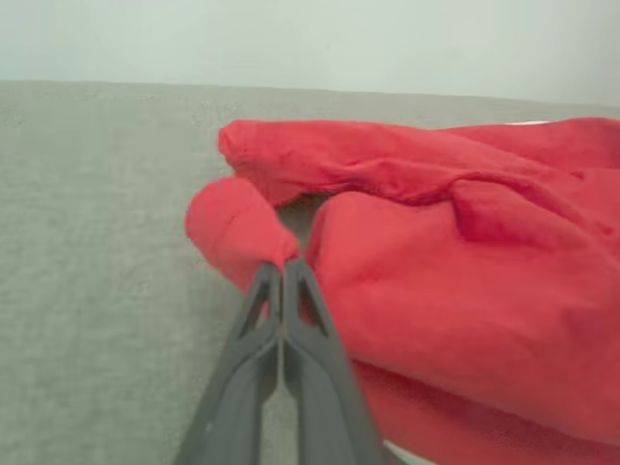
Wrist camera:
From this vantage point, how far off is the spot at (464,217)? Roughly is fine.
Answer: ~17 centimetres
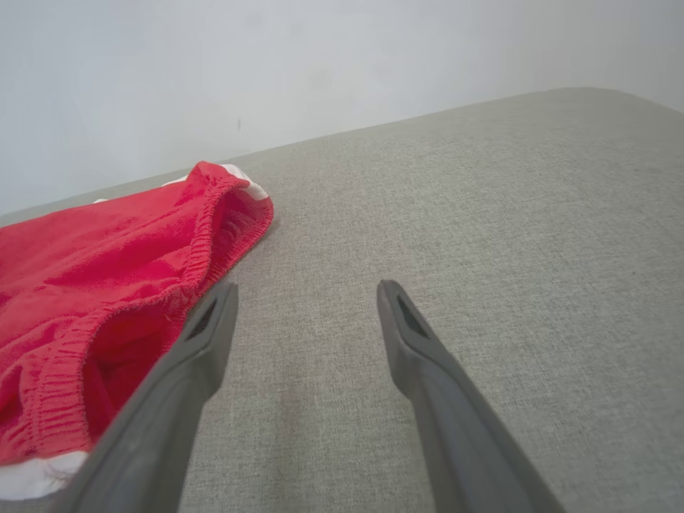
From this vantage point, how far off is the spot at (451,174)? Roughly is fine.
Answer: ~28 centimetres
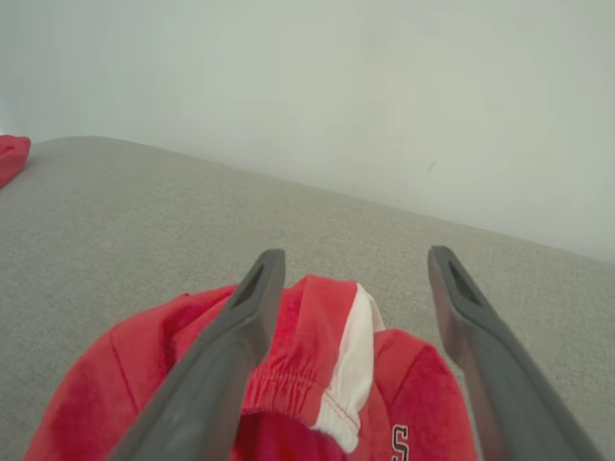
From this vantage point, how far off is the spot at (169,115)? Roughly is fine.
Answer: ~74 centimetres
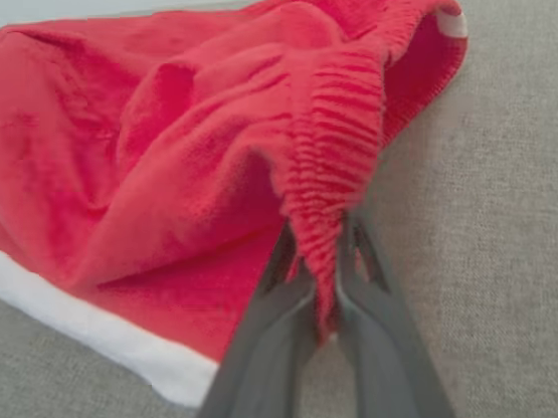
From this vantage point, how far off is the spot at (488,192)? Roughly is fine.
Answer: ~18 centimetres
